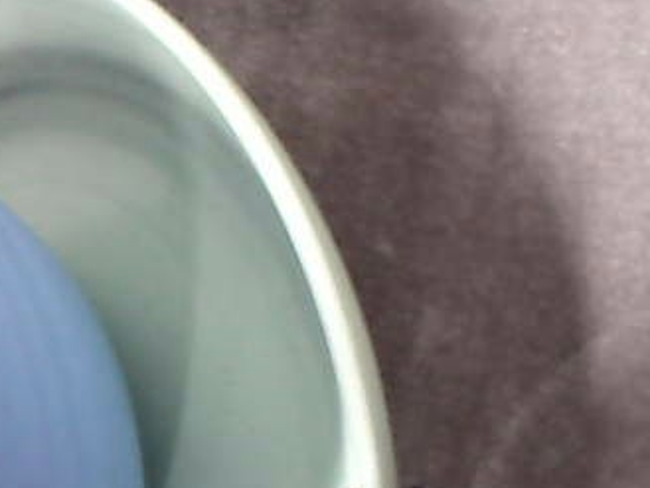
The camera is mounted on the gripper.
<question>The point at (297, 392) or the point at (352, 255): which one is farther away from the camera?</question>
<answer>The point at (352, 255)</answer>
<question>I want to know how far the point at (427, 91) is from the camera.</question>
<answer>Approximately 16.0 cm</answer>
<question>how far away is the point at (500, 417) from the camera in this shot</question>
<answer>Approximately 14.2 cm</answer>
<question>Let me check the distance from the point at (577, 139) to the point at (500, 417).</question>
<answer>Approximately 4.7 cm</answer>
